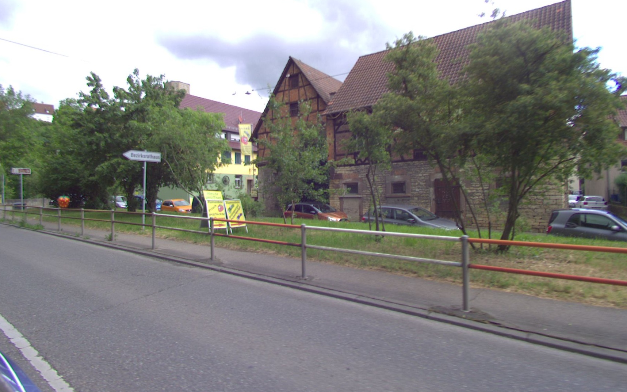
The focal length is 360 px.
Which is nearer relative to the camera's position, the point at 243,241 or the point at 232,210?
the point at 243,241

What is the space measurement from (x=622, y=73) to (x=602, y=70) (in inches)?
10.5

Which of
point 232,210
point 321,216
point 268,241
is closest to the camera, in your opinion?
point 268,241

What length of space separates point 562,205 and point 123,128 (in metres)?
20.6

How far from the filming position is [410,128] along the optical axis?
25.5ft

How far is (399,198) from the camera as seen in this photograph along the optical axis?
67.0 feet

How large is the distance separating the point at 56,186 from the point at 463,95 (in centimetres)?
2826

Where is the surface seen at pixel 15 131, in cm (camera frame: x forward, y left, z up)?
(5634, 4782, 1006)

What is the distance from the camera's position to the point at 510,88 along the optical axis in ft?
21.5

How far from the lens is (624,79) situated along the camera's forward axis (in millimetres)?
5480

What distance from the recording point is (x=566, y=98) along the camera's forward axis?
5.23 m

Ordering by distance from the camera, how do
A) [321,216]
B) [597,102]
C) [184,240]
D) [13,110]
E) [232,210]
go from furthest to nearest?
[13,110]
[321,216]
[232,210]
[184,240]
[597,102]

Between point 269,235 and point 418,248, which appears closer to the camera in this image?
point 418,248

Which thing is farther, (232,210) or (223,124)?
(223,124)

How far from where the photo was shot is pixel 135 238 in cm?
1098

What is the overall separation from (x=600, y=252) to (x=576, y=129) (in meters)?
2.82

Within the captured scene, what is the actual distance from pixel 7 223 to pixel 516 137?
22.7m

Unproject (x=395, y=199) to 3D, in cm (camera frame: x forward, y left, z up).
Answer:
(2058, -455, -18)

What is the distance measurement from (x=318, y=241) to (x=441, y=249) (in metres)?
2.80

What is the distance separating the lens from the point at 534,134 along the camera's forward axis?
5.72 metres

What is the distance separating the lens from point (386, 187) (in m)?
20.9

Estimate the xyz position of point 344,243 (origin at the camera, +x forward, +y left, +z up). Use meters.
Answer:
(8.58, -0.71, -1.08)

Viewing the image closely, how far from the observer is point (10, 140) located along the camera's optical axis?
164 feet
